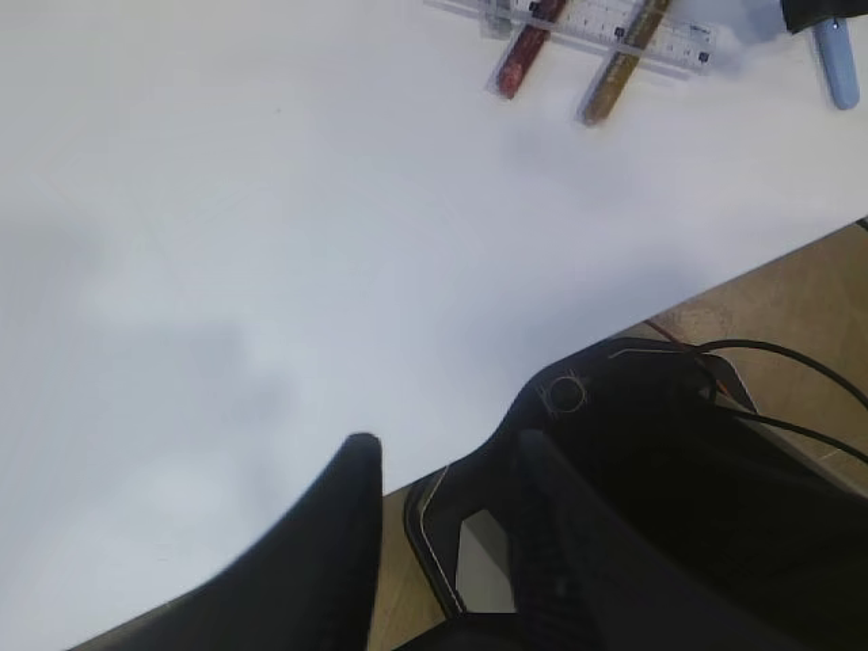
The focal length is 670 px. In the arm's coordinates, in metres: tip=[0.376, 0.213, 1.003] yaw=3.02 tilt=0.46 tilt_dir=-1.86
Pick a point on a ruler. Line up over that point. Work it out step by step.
Ruler: pixel (682, 44)
Going straight down, the gripper lands at: (404, 401)
Gap right in the picture: about 0.158 m
Gap up in the picture: about 0.203 m
Picture right, in the arm's axes = (cos(yaw), sin(yaw)) = (cos(3.02), sin(3.02)) = (-0.993, 0.121)
Picture up, in the arm's axes = (-sin(yaw), cos(yaw)) = (-0.121, -0.993)
Move = gap right * picture right + gap up * picture up = 0.158 * (-0.993, 0.121) + 0.203 * (-0.121, -0.993) = (-0.181, -0.182) m
Goal = tip + move = (0.376, 0.213) + (-0.181, -0.182) = (0.195, 0.031) m
Distance to move = sqrt((-0.181)^2 + (-0.182)^2) = 0.257 m
Already lined up (within 0.02 m)? 0.257 >= 0.02, so no
